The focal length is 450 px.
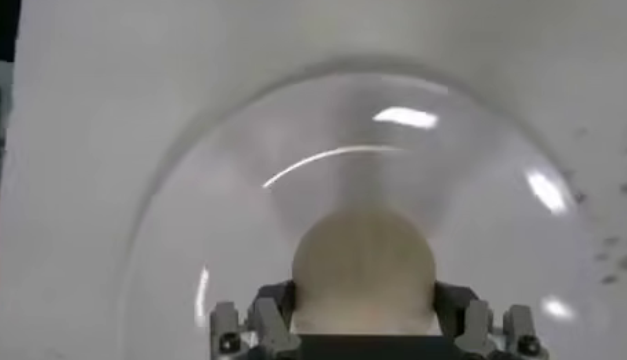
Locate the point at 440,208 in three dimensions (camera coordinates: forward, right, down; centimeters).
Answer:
(32.2, 9.2, 2.1)

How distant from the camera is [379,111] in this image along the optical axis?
0.317 metres

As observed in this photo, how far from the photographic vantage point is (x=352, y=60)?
0.328 meters

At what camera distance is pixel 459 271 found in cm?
32.2

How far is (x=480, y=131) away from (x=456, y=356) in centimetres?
20.6

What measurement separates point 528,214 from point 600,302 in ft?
0.302

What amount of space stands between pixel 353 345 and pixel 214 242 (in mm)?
172

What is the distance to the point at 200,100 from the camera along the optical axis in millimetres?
322

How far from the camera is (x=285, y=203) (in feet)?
1.032

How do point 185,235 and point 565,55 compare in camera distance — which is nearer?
point 185,235

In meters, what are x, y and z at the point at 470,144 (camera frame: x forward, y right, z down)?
(0.318, 0.113, -0.026)

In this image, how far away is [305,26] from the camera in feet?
1.076

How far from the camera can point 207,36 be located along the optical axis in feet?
1.065

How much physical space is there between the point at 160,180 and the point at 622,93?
0.355 metres

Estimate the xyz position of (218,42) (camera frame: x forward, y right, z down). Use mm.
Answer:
(325, -67, -97)

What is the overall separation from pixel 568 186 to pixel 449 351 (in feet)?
0.782

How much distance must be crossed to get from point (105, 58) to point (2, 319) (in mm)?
186

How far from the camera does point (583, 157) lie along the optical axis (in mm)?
334

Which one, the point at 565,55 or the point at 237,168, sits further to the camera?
the point at 565,55

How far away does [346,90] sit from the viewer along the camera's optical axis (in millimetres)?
315
